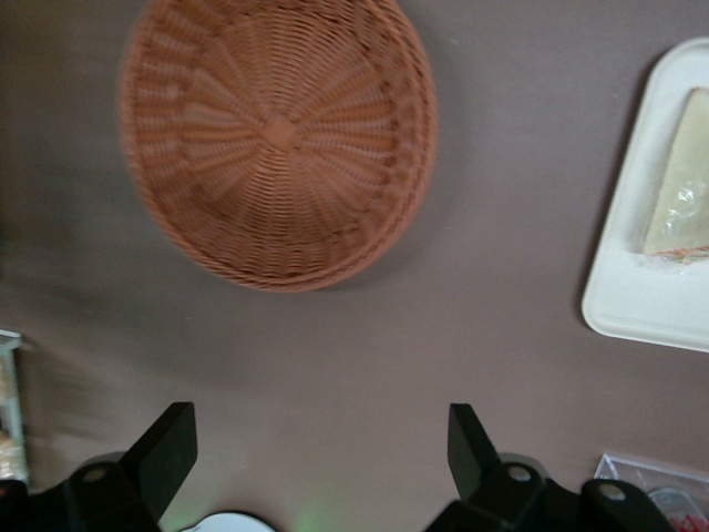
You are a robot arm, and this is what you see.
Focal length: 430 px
> Give the straight-line distance between the basket located at (278, 137) and the tool tip.
12.6 in.
> Give the straight-line distance between the sandwich located at (678, 212) and the tool tip.
15.6 in.
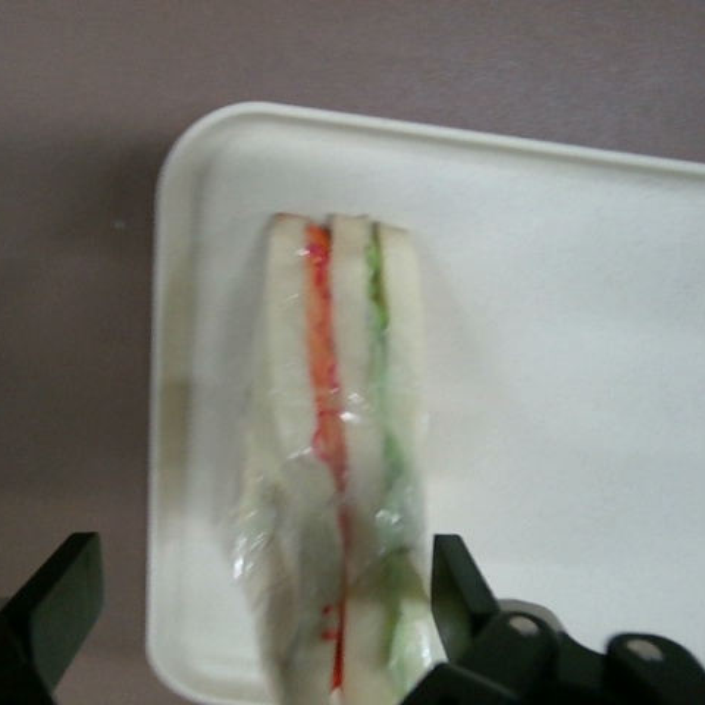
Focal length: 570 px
> Give the straight-line distance between the sandwich located at (340, 442) and the tool tip.
1.4 in.
> Give the straight-line distance between the tray located at (573, 295) and the tool tip.
5.5 in.
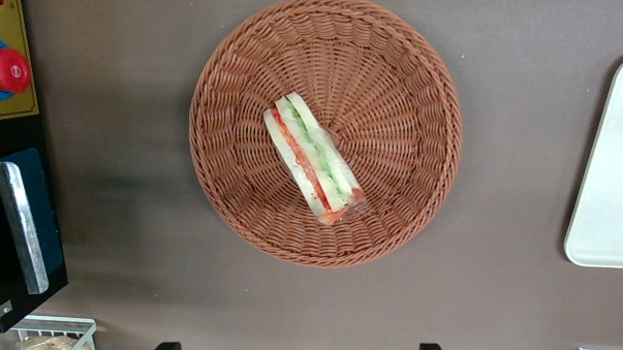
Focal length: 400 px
> Give the straight-line distance between the sandwich and the tool tip.
10.5 in.
> Give the straight-line distance between the round reddish-brown wicker basket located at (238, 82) and the tool tip.
14.2 in.
